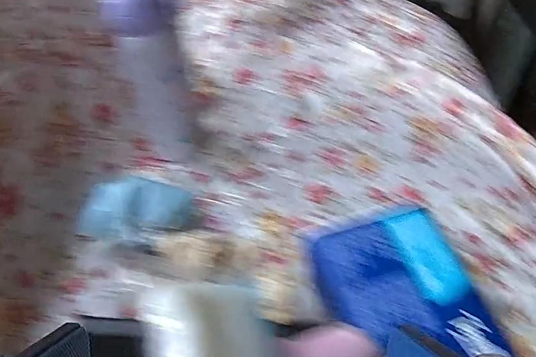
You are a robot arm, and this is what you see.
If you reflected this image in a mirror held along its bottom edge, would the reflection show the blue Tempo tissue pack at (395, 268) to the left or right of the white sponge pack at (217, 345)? right
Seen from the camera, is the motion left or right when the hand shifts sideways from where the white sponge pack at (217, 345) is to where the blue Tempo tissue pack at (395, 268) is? right
